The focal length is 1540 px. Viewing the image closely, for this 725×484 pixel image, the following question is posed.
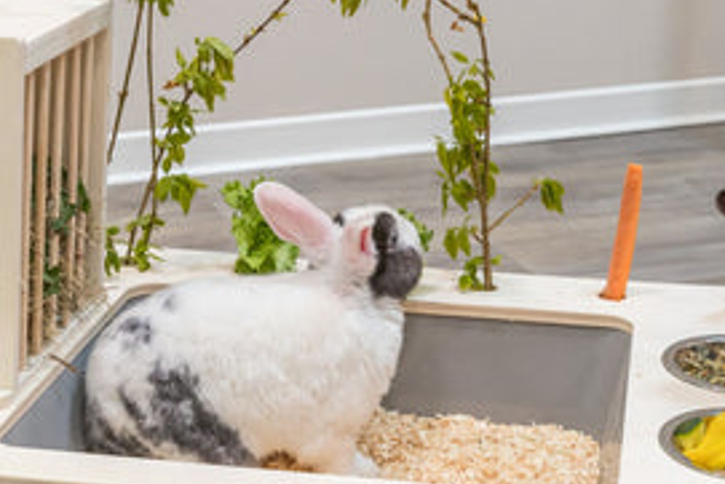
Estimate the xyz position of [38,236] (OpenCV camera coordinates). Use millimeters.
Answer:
(-292, -5, 1400)

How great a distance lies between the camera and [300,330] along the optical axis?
54.5 inches

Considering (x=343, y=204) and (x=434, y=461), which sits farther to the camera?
(x=343, y=204)

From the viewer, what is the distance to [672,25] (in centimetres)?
298

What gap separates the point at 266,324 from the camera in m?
1.38

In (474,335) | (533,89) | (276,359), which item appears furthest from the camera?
(533,89)

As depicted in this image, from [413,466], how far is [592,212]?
1.02 m

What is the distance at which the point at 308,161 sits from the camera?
2.77 m

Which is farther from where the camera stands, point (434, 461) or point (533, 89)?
point (533, 89)

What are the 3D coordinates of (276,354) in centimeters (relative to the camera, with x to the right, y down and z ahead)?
(-8, 10, 138)

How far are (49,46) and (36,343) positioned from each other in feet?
0.92

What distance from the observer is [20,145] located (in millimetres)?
1297

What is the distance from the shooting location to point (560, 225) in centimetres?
242

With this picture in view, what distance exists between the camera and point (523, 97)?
291 cm

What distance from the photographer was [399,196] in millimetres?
2576

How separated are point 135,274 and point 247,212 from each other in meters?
0.14

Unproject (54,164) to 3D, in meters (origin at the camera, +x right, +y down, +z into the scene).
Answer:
(-0.28, -0.07, 1.43)

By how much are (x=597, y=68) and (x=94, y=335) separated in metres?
1.64

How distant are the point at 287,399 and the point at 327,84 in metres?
1.46

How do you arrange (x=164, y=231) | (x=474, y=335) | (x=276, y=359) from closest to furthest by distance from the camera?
(x=276, y=359) < (x=474, y=335) < (x=164, y=231)

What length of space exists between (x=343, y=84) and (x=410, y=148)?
0.18m

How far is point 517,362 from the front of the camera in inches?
64.4
